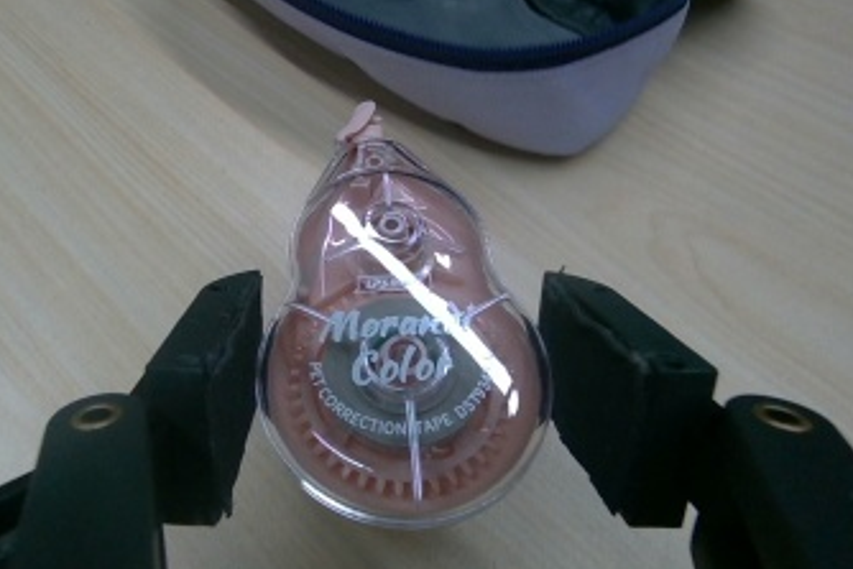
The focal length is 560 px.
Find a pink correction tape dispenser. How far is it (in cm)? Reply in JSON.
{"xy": [402, 386], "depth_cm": 8.2}
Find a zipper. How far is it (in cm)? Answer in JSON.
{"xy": [550, 54], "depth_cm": 15.9}
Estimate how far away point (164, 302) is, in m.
0.160
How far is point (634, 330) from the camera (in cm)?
7.7
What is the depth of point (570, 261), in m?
0.176
